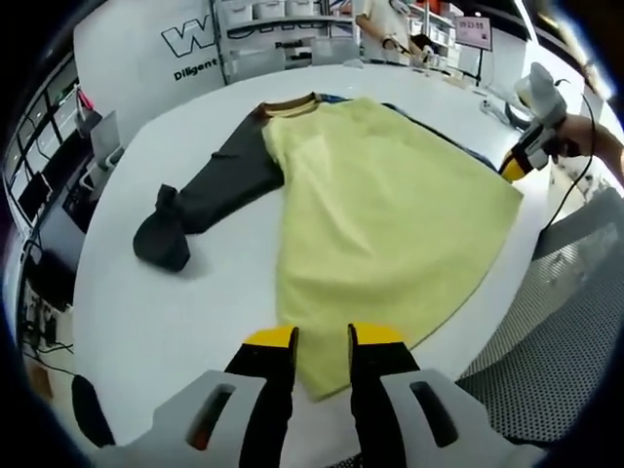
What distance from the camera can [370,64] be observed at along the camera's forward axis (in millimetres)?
955

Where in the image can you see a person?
[385, 24]

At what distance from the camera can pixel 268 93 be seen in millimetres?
505

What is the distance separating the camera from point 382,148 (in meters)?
0.254

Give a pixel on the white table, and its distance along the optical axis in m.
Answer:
[175, 322], 0.133 m

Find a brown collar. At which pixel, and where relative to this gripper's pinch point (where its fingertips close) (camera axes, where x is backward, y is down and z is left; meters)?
(292, 105), offset (-0.231, -0.305, 0.045)

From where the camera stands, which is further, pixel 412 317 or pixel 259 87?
pixel 259 87

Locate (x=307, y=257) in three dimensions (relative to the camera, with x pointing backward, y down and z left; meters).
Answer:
(-0.156, 0.018, 0.007)

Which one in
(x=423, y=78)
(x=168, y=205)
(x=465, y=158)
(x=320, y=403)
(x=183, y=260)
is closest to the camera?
(x=320, y=403)

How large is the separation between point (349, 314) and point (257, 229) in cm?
11.1

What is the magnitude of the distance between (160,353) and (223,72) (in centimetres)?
279.4

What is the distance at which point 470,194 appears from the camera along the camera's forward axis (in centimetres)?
19.8

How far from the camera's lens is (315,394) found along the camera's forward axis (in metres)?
0.103

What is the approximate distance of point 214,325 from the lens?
13.3 cm

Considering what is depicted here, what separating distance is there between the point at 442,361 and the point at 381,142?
269 millimetres

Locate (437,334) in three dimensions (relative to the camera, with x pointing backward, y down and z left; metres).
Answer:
(-0.118, 0.073, -0.087)

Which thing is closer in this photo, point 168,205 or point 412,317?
point 412,317

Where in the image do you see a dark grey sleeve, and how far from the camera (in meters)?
[210, 190], 0.220 meters

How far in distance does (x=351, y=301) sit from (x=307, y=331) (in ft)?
0.120

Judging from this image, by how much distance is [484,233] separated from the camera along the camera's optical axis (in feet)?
0.537

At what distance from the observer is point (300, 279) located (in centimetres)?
14.6
